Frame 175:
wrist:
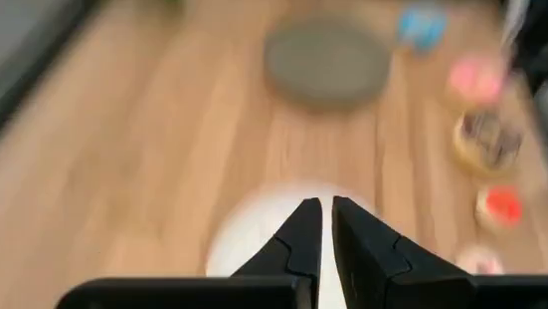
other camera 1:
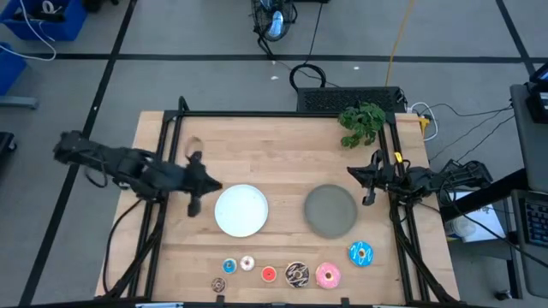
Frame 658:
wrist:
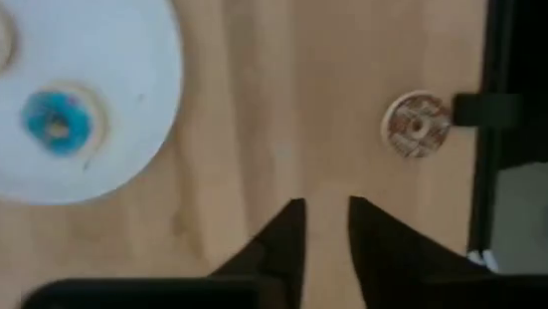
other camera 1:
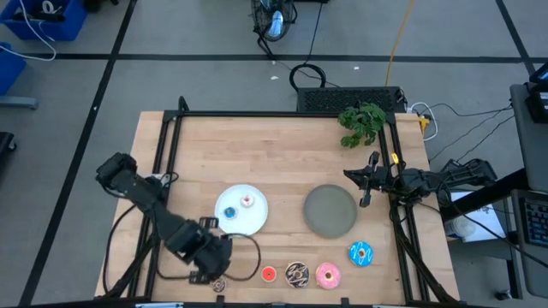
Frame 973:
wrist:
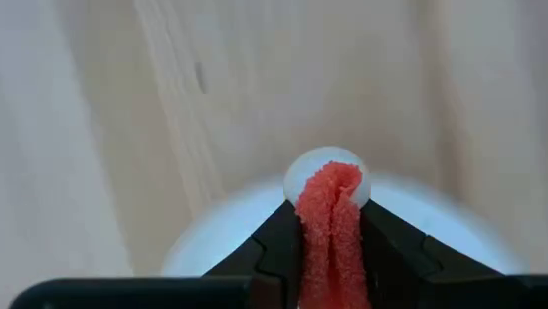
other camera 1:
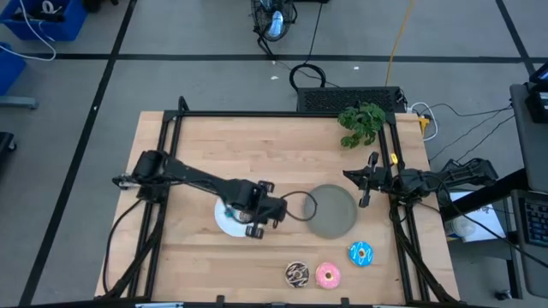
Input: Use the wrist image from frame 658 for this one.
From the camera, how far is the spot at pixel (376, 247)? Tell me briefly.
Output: 0.076 m, roughly.
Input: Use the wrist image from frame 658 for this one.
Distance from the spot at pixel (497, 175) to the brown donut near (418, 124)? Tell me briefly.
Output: Around 0.096 m, point to point.
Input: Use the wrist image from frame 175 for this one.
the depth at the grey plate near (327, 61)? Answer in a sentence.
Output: It's 0.490 m away.
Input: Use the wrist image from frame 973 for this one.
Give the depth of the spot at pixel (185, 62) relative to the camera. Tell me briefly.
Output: 0.186 m.
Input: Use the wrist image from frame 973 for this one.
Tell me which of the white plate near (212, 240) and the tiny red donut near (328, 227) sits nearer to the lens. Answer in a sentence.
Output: The tiny red donut is nearer the lens.
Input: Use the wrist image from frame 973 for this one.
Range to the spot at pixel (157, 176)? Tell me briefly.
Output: Looks like 0.201 m.
